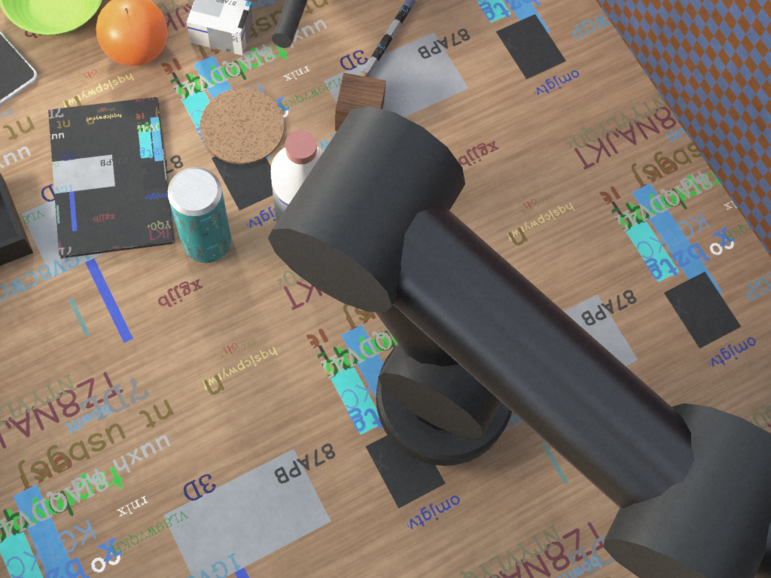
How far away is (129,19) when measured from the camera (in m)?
1.282

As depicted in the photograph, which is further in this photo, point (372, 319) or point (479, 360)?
point (372, 319)

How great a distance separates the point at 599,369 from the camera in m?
0.850

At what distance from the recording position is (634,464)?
840 mm

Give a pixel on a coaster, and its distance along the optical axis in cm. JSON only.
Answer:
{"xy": [242, 126], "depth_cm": 131.9}

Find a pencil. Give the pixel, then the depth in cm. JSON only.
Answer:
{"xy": [388, 38], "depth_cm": 136.1}

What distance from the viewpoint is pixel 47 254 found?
4.131ft

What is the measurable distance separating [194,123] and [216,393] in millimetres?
317

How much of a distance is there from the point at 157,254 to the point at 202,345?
115 mm

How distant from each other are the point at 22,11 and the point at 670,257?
2.589 feet

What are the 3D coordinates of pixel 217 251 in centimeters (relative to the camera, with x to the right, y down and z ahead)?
(-17.9, -4.0, 124.1)

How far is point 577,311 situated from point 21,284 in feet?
1.960

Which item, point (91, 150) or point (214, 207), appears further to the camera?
point (91, 150)

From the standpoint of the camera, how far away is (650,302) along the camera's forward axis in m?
1.275

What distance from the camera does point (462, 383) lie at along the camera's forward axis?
100.4cm

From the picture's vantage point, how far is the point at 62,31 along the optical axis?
4.319ft

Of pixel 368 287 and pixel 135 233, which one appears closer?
pixel 368 287

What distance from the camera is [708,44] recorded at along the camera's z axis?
1.226 metres

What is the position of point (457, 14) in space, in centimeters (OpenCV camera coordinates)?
(8.5, -32.6, 138.9)
